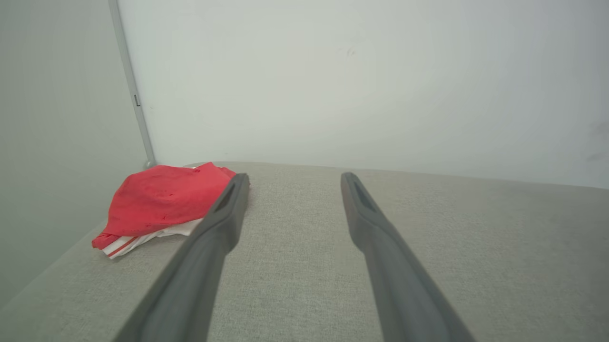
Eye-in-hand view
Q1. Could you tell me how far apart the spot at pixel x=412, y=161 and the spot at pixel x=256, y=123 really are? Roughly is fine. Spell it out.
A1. Forty-nine centimetres.

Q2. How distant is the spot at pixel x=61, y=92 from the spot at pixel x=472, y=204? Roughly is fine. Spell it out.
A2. Eighty-eight centimetres.

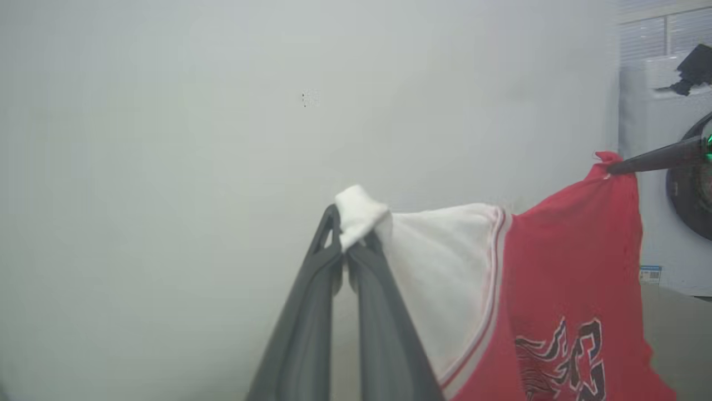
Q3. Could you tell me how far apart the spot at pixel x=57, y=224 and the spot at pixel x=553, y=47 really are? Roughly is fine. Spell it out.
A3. One hundred thirty-four centimetres.

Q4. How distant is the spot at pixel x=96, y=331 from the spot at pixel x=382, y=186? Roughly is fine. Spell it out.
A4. Seventy-three centimetres.

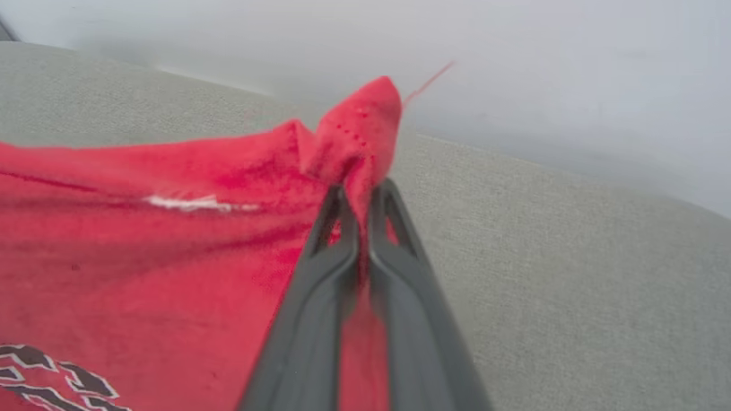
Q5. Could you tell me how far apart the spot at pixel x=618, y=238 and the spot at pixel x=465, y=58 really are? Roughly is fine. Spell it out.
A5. Twenty-eight centimetres.

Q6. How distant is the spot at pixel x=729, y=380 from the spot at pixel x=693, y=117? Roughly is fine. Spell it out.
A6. Thirty-two centimetres.

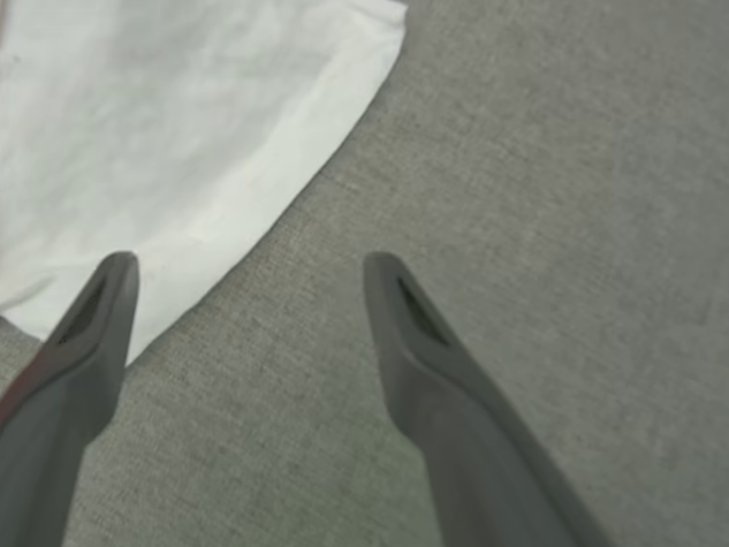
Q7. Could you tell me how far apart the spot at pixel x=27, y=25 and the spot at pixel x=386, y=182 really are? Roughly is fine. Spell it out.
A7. Ten centimetres.

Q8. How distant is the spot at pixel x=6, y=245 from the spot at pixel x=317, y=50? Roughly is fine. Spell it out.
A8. Ten centimetres.

